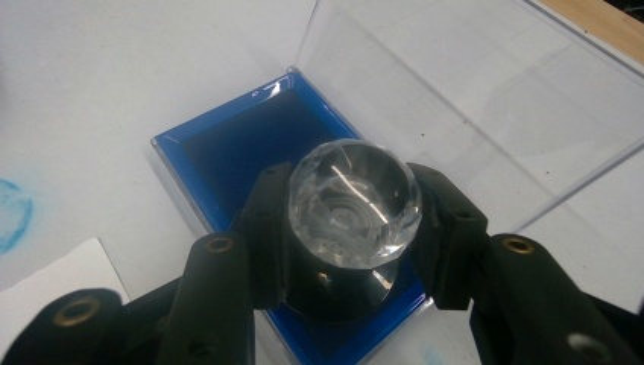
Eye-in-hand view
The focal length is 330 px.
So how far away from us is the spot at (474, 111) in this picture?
around 206 mm
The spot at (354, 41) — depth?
around 227 mm
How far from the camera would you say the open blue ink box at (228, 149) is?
around 160 mm
